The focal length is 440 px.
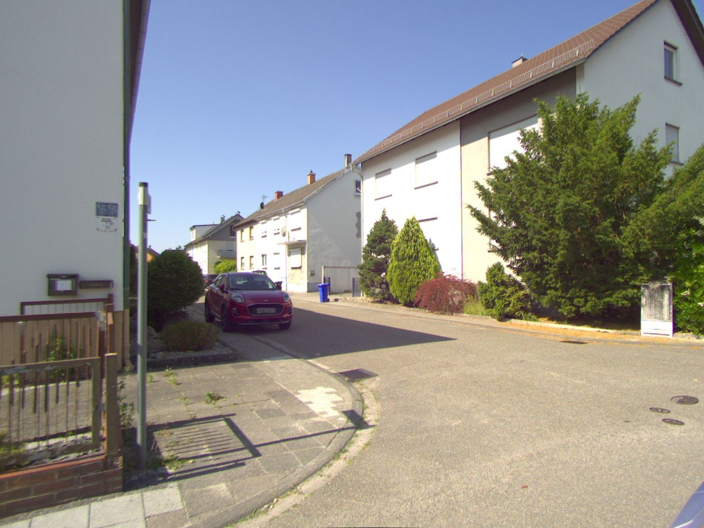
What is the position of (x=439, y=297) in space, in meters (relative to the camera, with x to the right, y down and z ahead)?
(3.09, 1.12, 15.25)

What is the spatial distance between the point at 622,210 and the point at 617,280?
1.88 m

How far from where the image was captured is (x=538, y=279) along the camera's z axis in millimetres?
11626

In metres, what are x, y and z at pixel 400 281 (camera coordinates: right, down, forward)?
(1.95, 0.66, 17.46)

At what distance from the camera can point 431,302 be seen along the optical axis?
15.5 meters

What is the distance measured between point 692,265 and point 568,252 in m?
2.52

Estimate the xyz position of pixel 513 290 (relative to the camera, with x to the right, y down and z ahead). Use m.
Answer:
(4.78, 0.76, 12.73)

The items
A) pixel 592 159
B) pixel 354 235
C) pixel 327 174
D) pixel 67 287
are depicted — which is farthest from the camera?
pixel 327 174

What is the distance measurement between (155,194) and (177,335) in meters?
4.52

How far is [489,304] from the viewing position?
44.5 feet

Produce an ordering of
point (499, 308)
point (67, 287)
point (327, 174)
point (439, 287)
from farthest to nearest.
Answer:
point (327, 174) → point (439, 287) → point (499, 308) → point (67, 287)

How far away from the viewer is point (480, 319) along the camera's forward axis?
12905 millimetres

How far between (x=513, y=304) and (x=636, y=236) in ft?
13.2

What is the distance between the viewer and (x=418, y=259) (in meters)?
17.5

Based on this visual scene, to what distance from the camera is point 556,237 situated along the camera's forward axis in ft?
33.2

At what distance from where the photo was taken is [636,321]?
1044cm

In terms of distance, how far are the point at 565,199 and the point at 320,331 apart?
21.2 feet

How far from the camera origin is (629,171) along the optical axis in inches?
365

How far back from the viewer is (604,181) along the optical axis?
10.6 metres

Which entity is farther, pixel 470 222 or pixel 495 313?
pixel 470 222

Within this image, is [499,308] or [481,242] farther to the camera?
[481,242]

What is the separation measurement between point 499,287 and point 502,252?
0.98m

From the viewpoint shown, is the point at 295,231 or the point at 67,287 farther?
the point at 295,231
